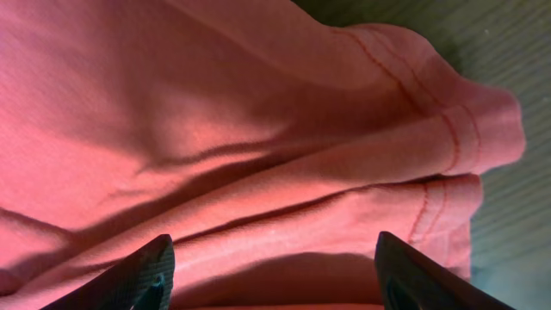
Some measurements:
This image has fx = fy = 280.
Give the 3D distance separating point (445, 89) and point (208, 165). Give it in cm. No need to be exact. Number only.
9
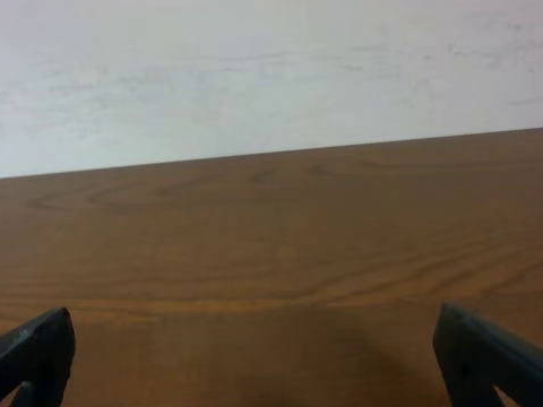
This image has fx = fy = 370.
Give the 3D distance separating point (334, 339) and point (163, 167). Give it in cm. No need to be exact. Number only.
41
